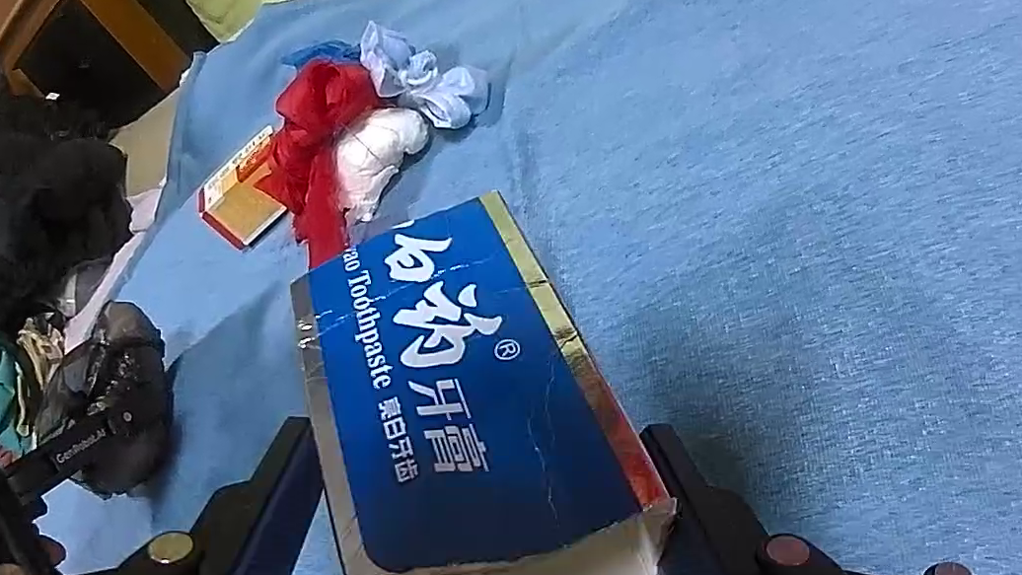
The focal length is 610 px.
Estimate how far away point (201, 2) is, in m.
1.05
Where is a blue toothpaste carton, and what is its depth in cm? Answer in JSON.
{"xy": [491, 486], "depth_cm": 9.2}
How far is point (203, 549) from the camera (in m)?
0.07
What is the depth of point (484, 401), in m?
0.11
